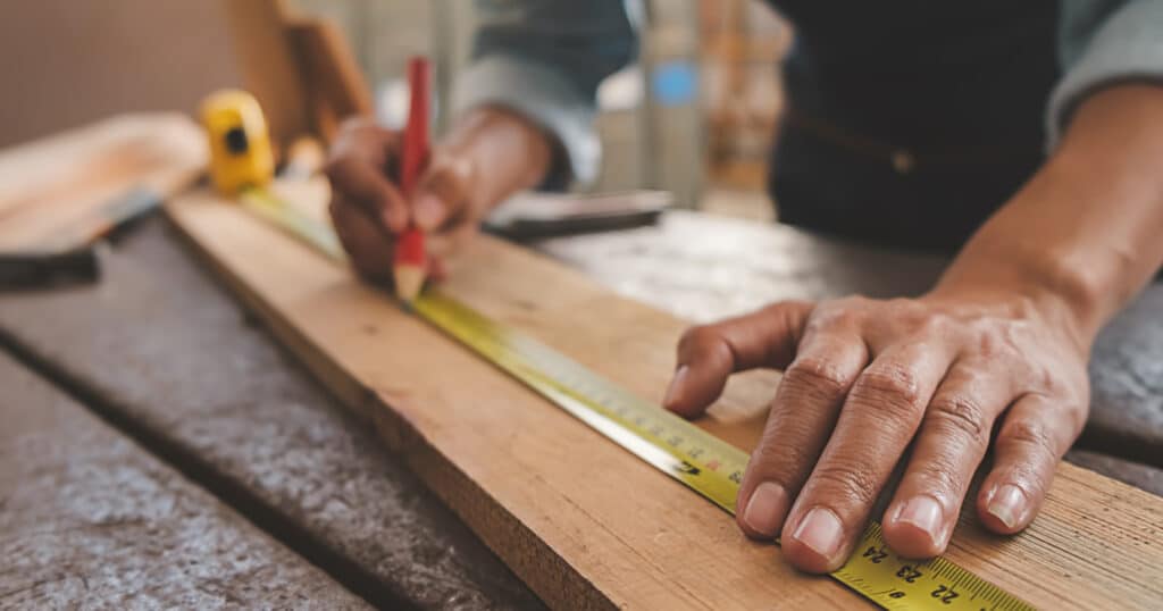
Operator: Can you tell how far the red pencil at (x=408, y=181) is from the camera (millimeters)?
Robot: About 694 millimeters
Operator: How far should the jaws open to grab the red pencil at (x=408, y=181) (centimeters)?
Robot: About 0.9 centimeters
